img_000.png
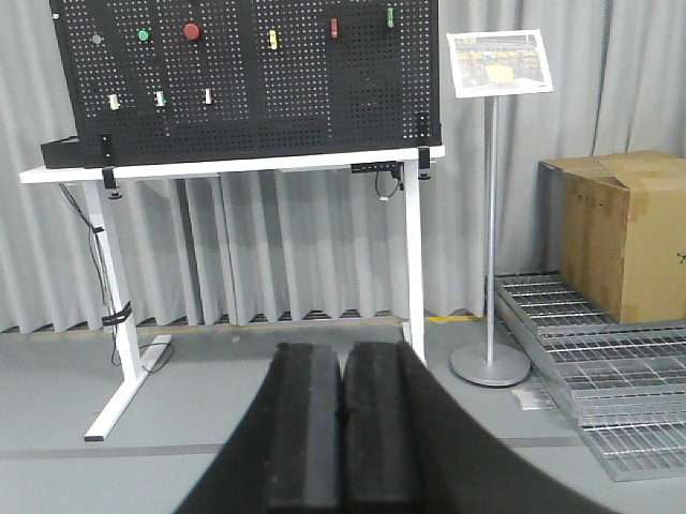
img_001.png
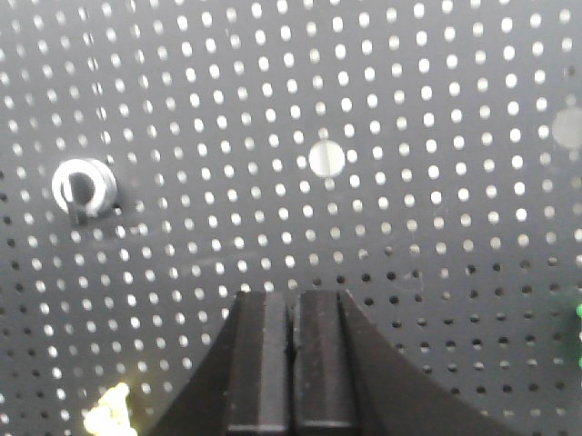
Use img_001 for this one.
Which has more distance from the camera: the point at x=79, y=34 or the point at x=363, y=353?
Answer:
point at x=79, y=34
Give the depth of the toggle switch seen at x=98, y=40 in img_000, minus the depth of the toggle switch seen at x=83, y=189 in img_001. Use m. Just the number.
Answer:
1.07
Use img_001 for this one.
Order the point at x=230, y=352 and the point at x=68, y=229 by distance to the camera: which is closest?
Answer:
point at x=230, y=352
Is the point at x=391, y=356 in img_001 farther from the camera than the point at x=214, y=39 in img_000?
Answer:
no
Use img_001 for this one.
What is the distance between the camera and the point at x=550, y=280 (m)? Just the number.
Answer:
0.28
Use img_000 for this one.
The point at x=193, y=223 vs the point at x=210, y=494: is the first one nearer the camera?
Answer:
no
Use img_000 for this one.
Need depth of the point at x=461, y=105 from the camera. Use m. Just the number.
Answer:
2.07
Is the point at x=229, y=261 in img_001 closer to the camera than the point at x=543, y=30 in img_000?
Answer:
yes
